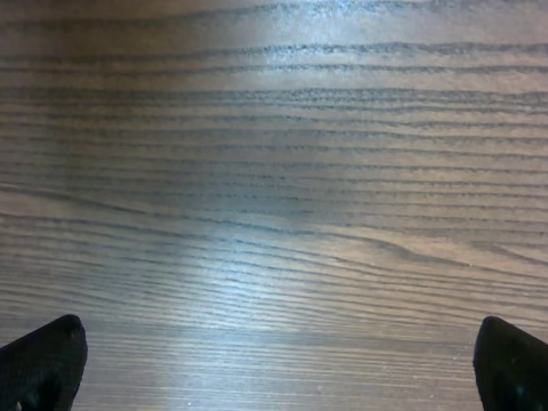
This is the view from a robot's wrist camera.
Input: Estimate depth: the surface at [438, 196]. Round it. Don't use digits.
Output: eighteen centimetres
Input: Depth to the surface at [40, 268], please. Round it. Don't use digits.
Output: eighteen centimetres
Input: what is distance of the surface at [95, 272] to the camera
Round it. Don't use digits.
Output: eighteen centimetres
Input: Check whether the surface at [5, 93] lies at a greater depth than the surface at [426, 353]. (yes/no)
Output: no
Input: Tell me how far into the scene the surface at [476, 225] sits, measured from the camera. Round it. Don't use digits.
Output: nineteen centimetres
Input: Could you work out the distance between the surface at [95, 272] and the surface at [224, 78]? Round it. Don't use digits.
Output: eleven centimetres
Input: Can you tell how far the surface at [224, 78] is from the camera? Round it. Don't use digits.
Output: fifteen centimetres
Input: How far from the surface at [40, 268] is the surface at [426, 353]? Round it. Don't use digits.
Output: twenty-three centimetres
